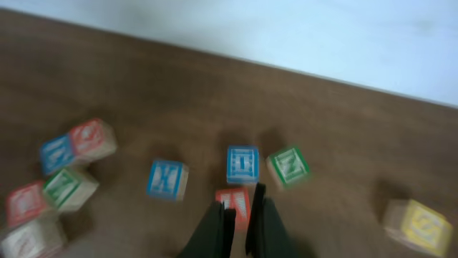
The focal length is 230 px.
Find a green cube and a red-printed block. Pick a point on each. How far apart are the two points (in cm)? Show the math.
Green cube: at (287, 164), depth: about 22.4 cm
Red-printed block: at (26, 203), depth: about 22.3 cm
Difference across the image: about 25.6 cm
Depth difference = 22.4 - 22.3 = 0.1 cm
Straight-line distance = sqrt(difference across the image^2 + depth difference^2) = sqrt(25.6^2 + 0.1^2) = 25.6 cm
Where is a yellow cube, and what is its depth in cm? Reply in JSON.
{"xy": [417, 226], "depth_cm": 20.3}
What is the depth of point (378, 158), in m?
0.251
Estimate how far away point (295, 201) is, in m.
0.242
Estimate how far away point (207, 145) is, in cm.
26.4
